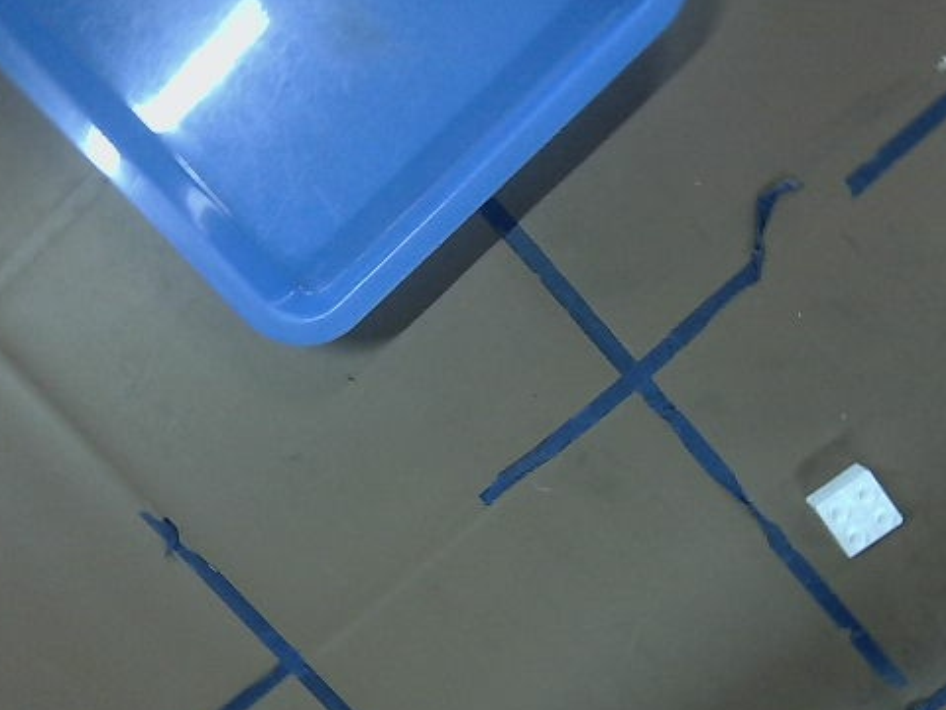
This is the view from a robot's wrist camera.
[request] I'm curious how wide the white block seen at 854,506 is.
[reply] 3 centimeters
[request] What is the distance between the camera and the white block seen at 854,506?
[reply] 45 centimeters
